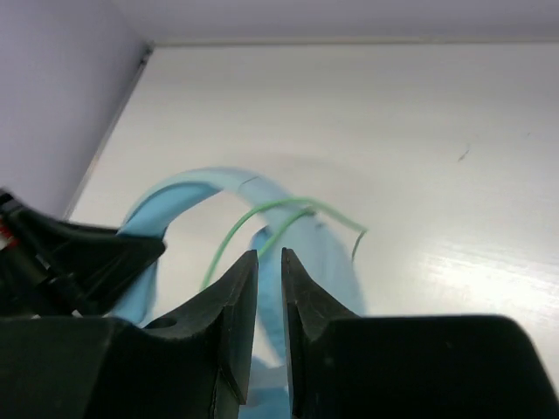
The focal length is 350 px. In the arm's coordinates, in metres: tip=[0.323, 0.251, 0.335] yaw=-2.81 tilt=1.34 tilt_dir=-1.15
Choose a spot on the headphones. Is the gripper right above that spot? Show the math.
Headphones: at (293, 227)
Going straight down, the gripper lands at: (364, 333)
Offset right in the image ~ -0.005 m
Offset up in the image ~ 0.035 m
Image right, in the arm's axes = (cos(yaw), sin(yaw)) = (cos(-2.81), sin(-2.81)) = (-0.946, -0.326)
Image up, in the arm's axes = (-sin(yaw), cos(yaw)) = (0.326, -0.946)
Move = offset right * image right + offset up * image up = -0.005 * (-0.946, -0.326) + 0.035 * (0.326, -0.946) = (0.016, -0.031) m
Target = tip + move = (0.323, 0.251) + (0.016, -0.031) = (0.339, 0.220) m
Distance to move = sqrt(0.016**2 + (-0.031)**2) = 0.035 m
Lined up (within 0.02 m)? 0.035 >= 0.02, so no
